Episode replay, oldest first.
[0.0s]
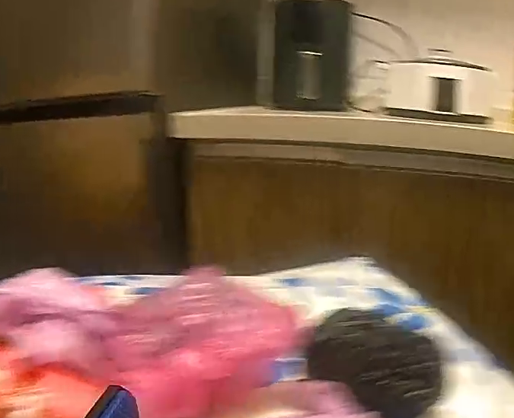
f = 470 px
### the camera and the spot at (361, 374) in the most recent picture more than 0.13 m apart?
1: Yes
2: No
1

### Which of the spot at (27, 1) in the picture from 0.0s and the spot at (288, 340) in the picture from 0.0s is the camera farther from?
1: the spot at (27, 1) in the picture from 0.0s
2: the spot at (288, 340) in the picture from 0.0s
1

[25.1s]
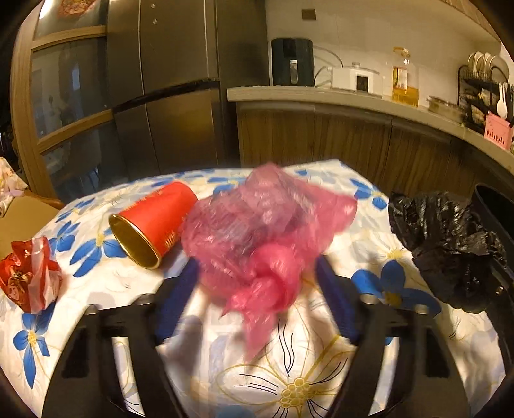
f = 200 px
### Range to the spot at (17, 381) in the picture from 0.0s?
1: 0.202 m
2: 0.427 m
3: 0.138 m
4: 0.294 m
1

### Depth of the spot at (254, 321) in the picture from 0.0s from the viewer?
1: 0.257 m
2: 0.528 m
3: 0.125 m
1

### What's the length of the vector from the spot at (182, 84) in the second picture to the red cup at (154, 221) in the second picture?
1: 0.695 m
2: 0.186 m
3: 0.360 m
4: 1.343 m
1

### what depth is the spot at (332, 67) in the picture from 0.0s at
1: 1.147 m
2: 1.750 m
1

